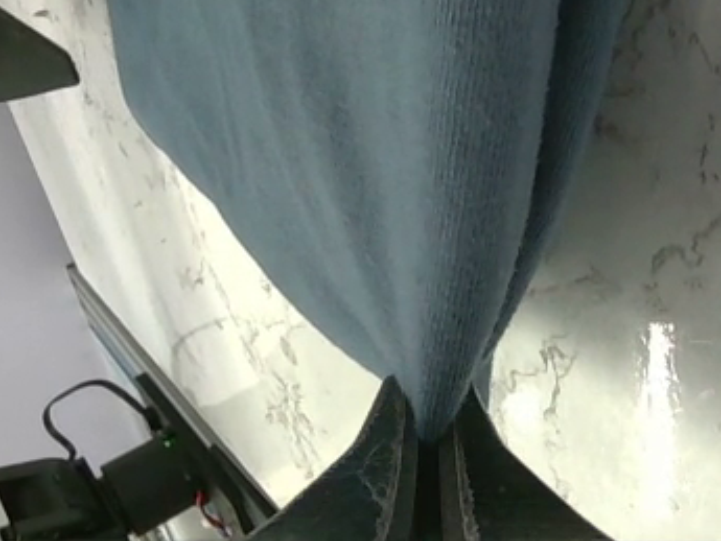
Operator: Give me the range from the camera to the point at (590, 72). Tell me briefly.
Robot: 11.6 cm.
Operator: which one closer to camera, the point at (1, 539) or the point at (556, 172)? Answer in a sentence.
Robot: Pretty sure it's the point at (556, 172).
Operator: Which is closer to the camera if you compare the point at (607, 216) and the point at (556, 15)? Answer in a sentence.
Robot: The point at (556, 15) sits closer.
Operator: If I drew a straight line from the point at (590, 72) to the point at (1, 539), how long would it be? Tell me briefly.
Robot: approx 55.5 cm
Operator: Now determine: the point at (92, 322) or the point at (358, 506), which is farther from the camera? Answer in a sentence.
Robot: The point at (92, 322) is further.
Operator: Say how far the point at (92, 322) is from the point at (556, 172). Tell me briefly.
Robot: 80.6 cm or so.
